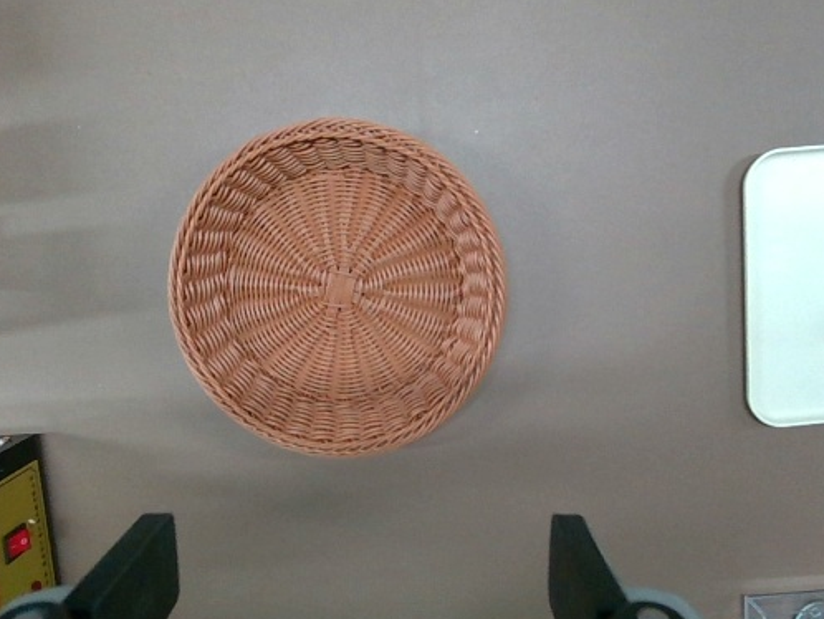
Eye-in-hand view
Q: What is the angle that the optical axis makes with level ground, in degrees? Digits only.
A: 83
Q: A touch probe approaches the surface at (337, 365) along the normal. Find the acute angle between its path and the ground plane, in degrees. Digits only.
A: 87
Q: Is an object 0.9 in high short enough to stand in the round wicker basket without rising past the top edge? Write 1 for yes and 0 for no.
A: 1
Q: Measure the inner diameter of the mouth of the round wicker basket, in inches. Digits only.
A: 10.9
